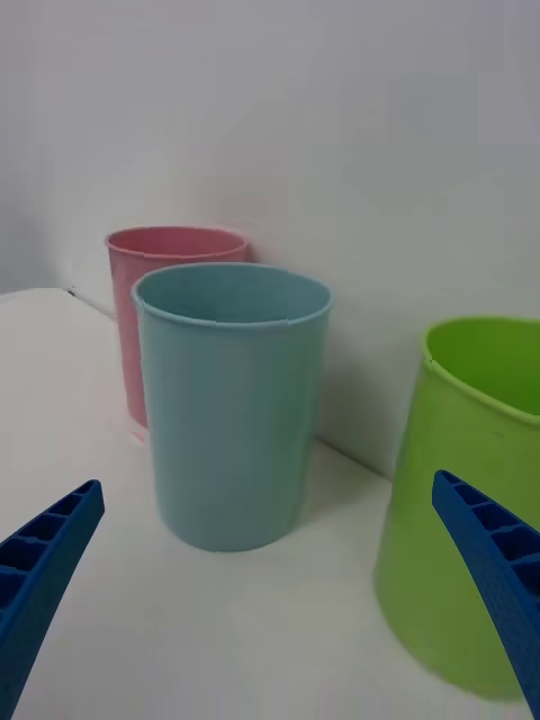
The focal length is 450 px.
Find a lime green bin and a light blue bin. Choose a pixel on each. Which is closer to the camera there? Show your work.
Lime green bin: pixel (477, 401), depth ≈ 23.0 cm
Light blue bin: pixel (231, 378), depth ≈ 31.3 cm
Depths: 23.0 < 31.3
Answer: lime green bin
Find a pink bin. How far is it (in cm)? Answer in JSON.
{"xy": [129, 255], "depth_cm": 45.2}
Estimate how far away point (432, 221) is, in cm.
38.8
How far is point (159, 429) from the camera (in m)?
0.366
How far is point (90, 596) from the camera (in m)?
0.347
